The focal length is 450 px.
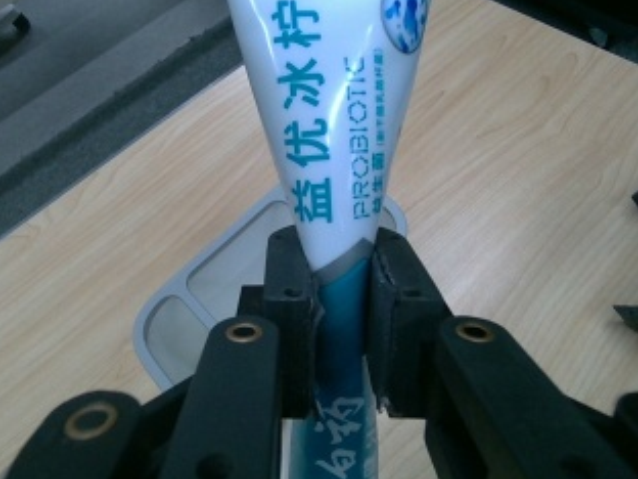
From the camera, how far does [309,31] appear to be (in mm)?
74

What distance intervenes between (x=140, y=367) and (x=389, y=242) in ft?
0.959

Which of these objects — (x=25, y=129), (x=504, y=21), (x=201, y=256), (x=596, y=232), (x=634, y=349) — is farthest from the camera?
(x=25, y=129)

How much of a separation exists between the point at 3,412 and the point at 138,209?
19.0cm

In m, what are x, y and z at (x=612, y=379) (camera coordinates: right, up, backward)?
(0.190, -0.091, -0.301)

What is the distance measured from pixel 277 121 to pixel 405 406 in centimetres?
5.8

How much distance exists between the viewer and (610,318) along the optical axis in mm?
319

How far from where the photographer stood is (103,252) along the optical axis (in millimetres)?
376

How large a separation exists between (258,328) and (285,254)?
0.024 metres

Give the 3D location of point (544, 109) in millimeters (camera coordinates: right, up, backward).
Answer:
(199, 115, -406)

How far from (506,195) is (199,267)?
0.258 meters

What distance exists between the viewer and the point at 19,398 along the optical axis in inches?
12.71

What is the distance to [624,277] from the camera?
1.089ft

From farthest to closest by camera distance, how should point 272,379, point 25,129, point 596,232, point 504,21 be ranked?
point 25,129 → point 504,21 → point 596,232 → point 272,379

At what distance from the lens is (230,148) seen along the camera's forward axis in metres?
0.418

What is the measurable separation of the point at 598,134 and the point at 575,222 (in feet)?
0.301

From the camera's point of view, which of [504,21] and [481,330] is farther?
[504,21]

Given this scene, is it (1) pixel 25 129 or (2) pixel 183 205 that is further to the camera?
(1) pixel 25 129

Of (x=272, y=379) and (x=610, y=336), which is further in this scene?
(x=610, y=336)

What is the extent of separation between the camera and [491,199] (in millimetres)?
368

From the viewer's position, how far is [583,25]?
123.9cm

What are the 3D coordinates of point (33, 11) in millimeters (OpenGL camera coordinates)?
(-1092, 874, -1610)

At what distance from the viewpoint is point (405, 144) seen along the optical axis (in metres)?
0.401
